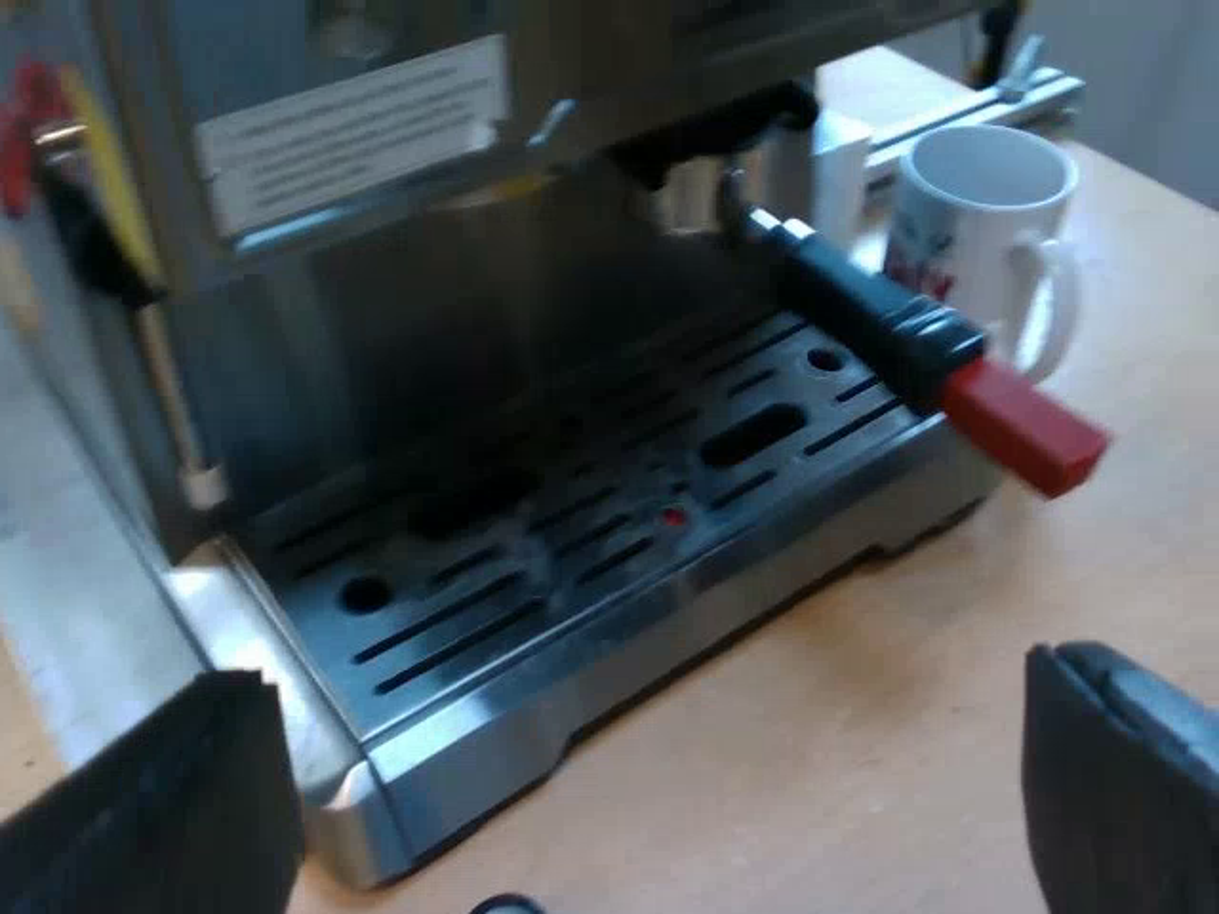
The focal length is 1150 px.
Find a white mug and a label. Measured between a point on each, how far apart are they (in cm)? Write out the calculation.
White mug: pixel (991, 219), depth ≈ 52.6 cm
Label: pixel (351, 124), depth ≈ 24.3 cm
Difference in the image plane ≈ 22.7 cm
Depth difference = 52.6 − 24.3 = 28.3 cm
Distance = √(difference in the image plane² + depth difference²) = √(22.7² + 28.3²) = 36.3 cm
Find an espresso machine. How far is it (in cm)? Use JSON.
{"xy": [381, 248], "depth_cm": 40.3}
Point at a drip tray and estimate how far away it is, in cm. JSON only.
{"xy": [629, 553], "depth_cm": 42.4}
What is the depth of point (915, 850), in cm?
40.1
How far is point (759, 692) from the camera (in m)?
0.448
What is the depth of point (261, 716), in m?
0.112
